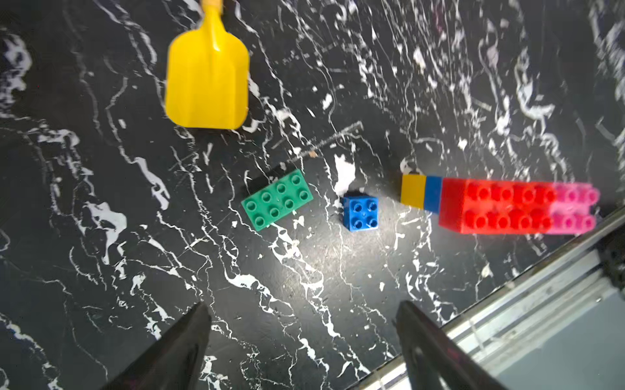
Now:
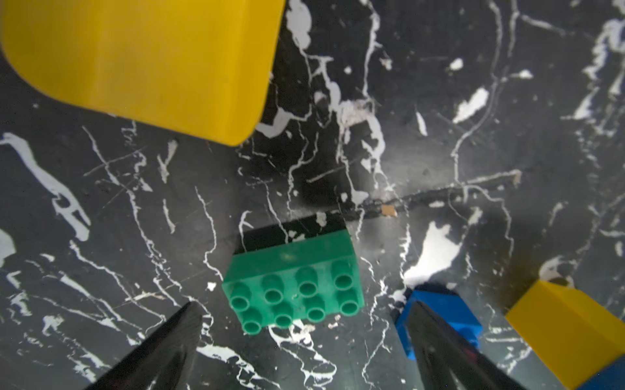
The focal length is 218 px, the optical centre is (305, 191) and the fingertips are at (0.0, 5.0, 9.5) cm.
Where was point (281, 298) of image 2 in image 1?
[271, 199]
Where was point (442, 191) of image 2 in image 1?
[332, 139]
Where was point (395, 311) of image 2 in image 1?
[340, 215]
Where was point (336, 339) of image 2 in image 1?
[314, 247]
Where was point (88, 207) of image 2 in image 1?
[169, 187]
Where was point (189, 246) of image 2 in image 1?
[220, 199]
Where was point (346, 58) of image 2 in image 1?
[273, 95]
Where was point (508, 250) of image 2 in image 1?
[378, 161]
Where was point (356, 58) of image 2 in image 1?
[277, 95]
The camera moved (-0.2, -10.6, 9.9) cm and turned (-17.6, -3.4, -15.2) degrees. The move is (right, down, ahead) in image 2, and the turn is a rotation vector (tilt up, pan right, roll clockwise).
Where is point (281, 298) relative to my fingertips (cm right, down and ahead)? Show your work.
In image 1: (271, 199)
Lens distortion: small
Without the rotation = (271, 199) rotated by (17.6, 3.4, 15.2) degrees = (291, 124)
Parallax in y = 124 - 298 = -174 px
Pixels from centre = 124 - 191 = -67 px
Depth = (focal length * move down - pixels from centre * move ahead) / parallax = (218 * (-10.6) - (-67) * 9.9) / (-174) = (-2310.8 - (-663.3)) / (-174) = -1647.5 / (-174) = 9.5 cm
Right of the camera ~ -1.0 cm
Down from the camera ~ 4.4 cm
From the fingertips = (right, down, depth) - fingertips = (-1.0, 4.4, 9.5) - (0.0, 5.0, 9.5) = (-1.0, -0.6, 0.0) cm
Between the fingers? yes
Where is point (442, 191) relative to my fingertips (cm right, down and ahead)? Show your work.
In image 1: (332, 139)
Lens distortion: small
Without the rotation = (332, 139) rotated by (17.6, 3.4, 15.2) degrees = (374, 72)
Parallax in y = 72 - 191 = -119 px
Pixels from centre = 72 - 191 = -119 px
Depth = (focal length * move down - pixels from centre * move ahead) / parallax = (218 * (-10.6) - (-119) * 9.9) / (-119) = (-2310.8 - (-1178.1)) / (-119) = -1132.7 / (-119) = 9.5 cm
Right of the camera = (x - centre x) * depth / focal length = (442 - 305) * 9.5 / 218 = 6.0 cm
Down from the camera = (y - centre y) * depth / focal length = (191 - 191) * 9.5 / 218 = 0.0 cm
From the fingertips = (right, down, depth) - fingertips = (6.0, 0.0, 9.5) - (0.0, 5.0, 9.5) = (6.0, -5.0, 0.0) cm
Between the fingers? no
